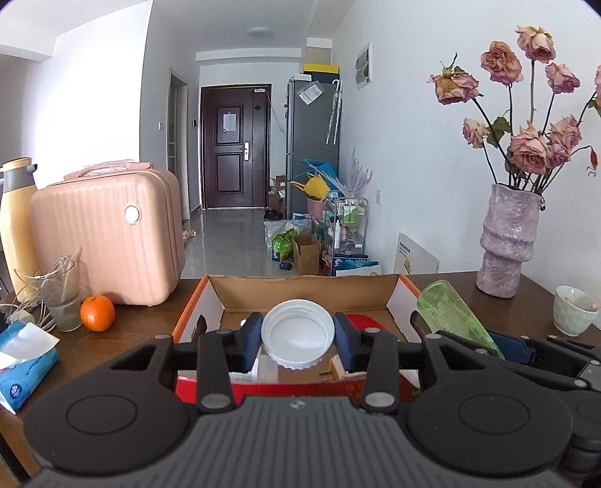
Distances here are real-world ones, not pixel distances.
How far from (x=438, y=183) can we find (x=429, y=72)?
55.9cm

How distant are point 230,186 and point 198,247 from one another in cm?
191.3

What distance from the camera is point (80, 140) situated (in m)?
2.047

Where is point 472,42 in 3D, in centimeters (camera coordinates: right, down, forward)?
(65.6, -78.8, 68.4)

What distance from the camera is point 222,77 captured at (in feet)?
12.627

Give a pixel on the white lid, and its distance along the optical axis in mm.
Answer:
[298, 333], 140 mm

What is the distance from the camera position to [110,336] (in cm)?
36.2

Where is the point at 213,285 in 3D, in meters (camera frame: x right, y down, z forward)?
(-0.139, 0.057, 0.441)

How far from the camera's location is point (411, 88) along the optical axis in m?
1.241

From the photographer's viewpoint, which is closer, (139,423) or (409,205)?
(139,423)

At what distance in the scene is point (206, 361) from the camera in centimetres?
7.9

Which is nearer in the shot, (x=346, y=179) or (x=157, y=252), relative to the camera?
(x=157, y=252)

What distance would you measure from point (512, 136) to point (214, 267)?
250.7cm

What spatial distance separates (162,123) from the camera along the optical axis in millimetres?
2743

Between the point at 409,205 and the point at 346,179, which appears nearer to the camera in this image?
the point at 409,205

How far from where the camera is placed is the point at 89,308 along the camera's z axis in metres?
0.351

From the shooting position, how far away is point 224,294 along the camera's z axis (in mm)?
449

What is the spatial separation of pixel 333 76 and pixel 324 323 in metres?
3.184

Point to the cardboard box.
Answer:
(306, 289)
